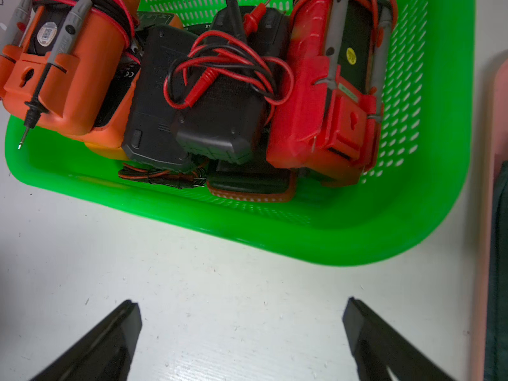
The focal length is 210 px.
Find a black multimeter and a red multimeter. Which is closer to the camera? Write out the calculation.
Black multimeter: pixel (158, 99), depth ~ 18.5 cm
Red multimeter: pixel (324, 115), depth ~ 13.8 cm
Depths: 13.8 < 18.5
Answer: red multimeter
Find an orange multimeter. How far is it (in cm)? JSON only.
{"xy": [66, 82], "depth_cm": 16.4}
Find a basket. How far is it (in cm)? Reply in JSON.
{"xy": [429, 204], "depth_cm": 10.4}
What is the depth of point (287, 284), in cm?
20.2
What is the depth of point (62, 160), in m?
0.236
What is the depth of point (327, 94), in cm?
13.9
